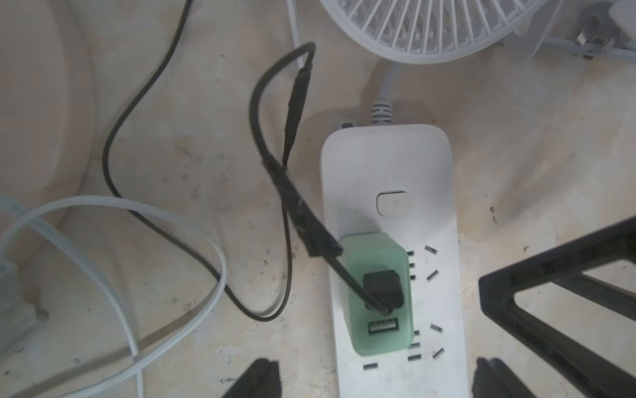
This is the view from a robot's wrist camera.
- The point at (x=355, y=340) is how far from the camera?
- Approximately 12.3 cm.
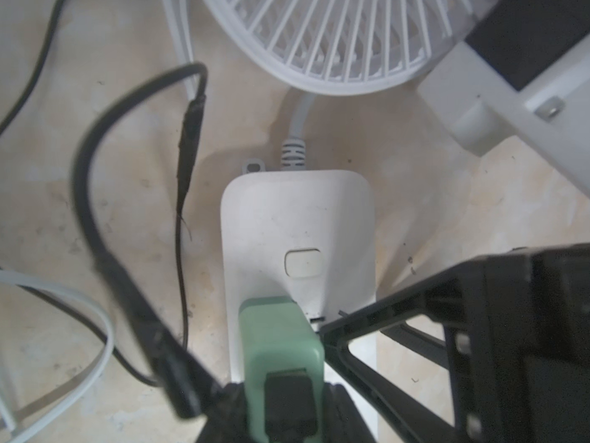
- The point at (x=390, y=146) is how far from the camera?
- Approximately 16.4 cm.
